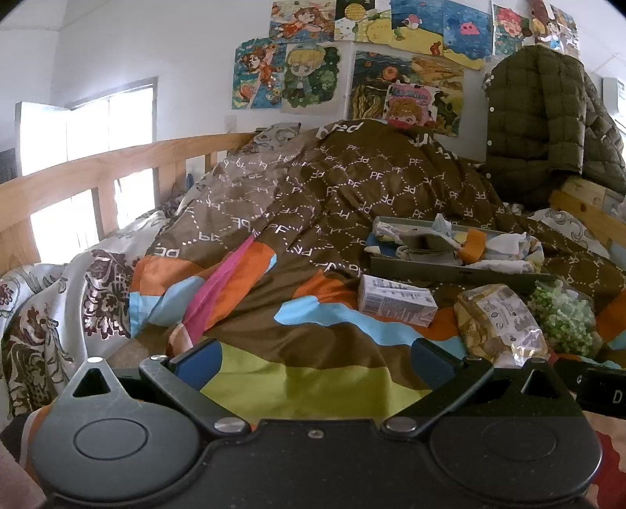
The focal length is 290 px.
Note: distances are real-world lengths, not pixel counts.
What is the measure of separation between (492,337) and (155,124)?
5.780ft

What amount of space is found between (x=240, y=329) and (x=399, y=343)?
0.595 feet

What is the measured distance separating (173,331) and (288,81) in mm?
1330

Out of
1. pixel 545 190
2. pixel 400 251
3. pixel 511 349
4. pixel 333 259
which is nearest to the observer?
pixel 511 349

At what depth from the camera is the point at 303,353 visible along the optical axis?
283 millimetres

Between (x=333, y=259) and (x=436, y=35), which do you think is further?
(x=436, y=35)

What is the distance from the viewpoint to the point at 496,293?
37.8 cm

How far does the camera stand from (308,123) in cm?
125.6

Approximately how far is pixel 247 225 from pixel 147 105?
58.02 inches

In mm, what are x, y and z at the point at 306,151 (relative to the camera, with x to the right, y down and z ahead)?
(-33, -361, 844)

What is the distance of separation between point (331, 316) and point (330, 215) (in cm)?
39.1

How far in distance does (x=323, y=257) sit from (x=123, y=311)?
313 mm

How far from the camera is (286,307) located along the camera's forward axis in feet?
1.124

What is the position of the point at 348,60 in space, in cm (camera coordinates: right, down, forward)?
(14.4, -96.8, 109.5)

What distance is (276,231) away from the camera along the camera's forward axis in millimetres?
427

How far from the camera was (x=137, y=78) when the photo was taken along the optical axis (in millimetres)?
1194

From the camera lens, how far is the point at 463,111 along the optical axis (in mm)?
1115

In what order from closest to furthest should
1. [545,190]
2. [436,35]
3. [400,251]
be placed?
[400,251] → [545,190] → [436,35]

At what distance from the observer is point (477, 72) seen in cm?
101.0

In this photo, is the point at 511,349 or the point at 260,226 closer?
the point at 511,349

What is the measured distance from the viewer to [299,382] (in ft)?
0.830

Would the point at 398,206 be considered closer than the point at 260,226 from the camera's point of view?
No

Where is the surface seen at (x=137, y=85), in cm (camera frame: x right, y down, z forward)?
(-105.1, -107.3, 121.4)
